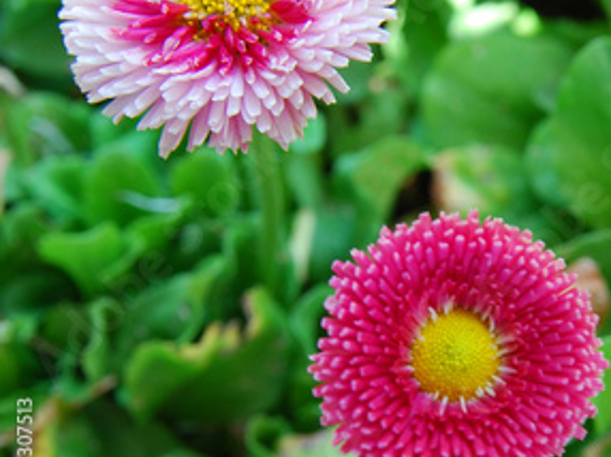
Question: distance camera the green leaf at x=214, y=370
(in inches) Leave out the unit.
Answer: 11.0

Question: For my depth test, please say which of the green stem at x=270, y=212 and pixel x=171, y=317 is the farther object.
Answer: pixel x=171, y=317

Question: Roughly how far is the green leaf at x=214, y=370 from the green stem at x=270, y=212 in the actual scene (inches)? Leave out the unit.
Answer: 1.6

